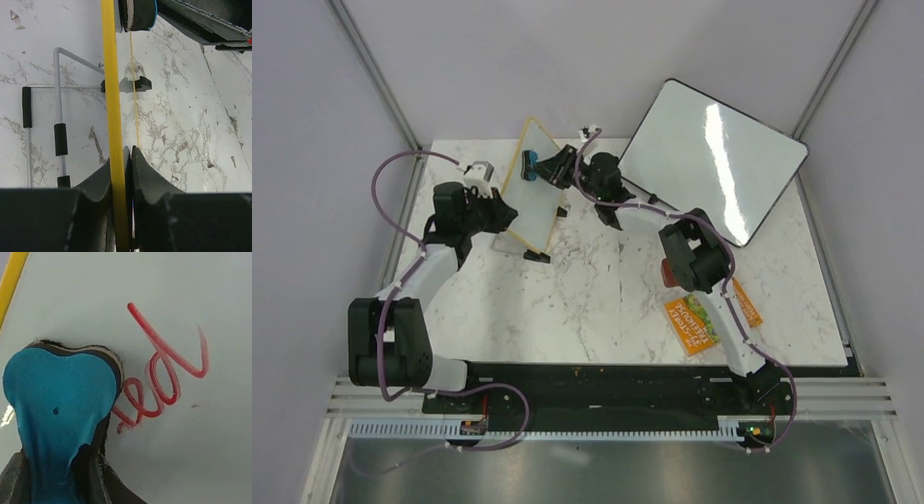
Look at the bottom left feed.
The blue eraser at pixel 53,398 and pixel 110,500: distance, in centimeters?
4.3 centimeters or so.
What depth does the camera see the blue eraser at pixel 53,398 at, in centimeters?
I'd estimate 12.9 centimeters.
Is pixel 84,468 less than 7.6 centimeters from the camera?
no
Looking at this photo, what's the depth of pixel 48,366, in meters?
Pixel 48,366 sits about 0.128 meters away.
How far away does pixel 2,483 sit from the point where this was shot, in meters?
The camera is 0.108 meters from pixel 2,483.
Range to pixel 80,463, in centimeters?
Its depth is about 13.1 centimeters.
